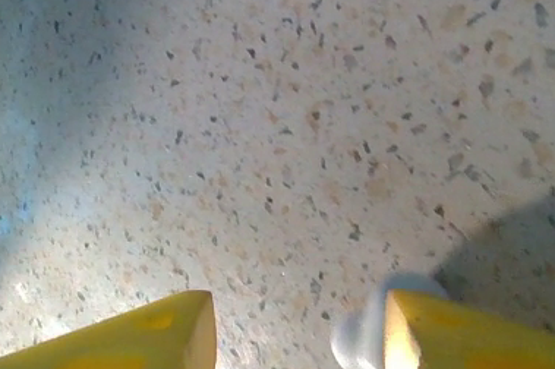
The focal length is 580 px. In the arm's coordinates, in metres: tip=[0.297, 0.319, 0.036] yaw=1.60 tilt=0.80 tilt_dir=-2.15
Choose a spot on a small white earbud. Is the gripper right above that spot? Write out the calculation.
Small white earbud: at (362, 343)
Spot straight below the gripper: (386, 277)
Gap right in the picture ≈ -0.004 m
Gap up in the picture ≈ -0.014 m
Picture right, in the arm's axes = (cos(yaw), sin(yaw)) = (cos(1.60), sin(1.60)) = (-0.029, 1.000)
Picture up, in the arm's axes = (-sin(yaw), cos(yaw)) = (-1.000, -0.029)
Move = gap right × picture right + gap up × picture up = -0.004 × (-0.029, 1.000) + (-0.014) × (-1.000, -0.029) = (0.014, -0.004) m
New position = tip + move = (0.297, 0.319) + (0.014, -0.004) = (0.311, 0.315) m
Distance to move = √(0.014² + (-0.004)²) = 0.015 m
Lined up (within 0.02 m)? 0.015 < 0.02, so yes
